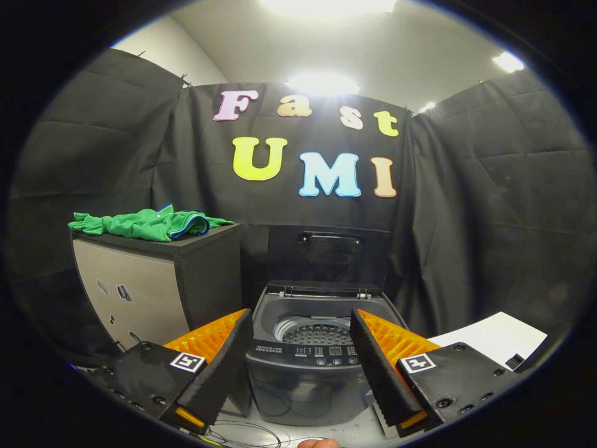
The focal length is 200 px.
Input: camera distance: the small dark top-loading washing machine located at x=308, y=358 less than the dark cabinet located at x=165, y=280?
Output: nope
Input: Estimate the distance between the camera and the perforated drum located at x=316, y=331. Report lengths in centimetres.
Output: 51.4
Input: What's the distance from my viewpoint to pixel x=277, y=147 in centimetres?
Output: 113.6
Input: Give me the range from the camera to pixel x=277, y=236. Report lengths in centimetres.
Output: 57.0
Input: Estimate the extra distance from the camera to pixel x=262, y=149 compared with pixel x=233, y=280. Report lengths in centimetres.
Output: 62.3
